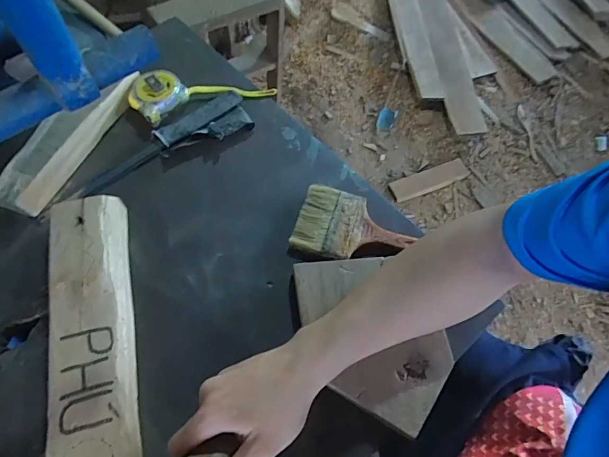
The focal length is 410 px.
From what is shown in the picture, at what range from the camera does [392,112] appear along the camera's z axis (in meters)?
1.623

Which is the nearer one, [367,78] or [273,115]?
[273,115]

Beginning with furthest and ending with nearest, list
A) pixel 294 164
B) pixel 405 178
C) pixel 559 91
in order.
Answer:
pixel 559 91, pixel 405 178, pixel 294 164

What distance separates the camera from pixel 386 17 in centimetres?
181.5

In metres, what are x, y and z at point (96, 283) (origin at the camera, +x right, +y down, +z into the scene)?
(-0.215, 0.057, 0.417)

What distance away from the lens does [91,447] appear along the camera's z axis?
0.352 m

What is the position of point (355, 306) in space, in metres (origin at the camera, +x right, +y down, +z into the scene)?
(0.046, 0.071, 0.375)

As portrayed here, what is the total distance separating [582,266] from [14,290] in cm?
55.1

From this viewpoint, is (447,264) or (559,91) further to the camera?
(559,91)

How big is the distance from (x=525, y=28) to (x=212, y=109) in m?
1.718

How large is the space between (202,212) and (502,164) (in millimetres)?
1342

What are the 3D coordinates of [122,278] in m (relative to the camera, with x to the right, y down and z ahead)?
(-0.195, 0.053, 0.434)

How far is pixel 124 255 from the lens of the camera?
0.449m

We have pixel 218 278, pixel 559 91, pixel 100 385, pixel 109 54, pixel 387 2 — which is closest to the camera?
pixel 109 54

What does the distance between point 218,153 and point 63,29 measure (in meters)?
0.291

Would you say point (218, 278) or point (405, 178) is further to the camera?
point (405, 178)

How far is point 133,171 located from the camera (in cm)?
51.6

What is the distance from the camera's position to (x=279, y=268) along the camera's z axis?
1.560ft

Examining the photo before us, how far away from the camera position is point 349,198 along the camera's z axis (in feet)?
1.656

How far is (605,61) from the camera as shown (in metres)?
1.723

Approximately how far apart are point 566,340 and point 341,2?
1814mm

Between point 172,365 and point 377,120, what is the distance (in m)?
1.389

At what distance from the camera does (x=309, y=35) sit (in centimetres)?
178.6
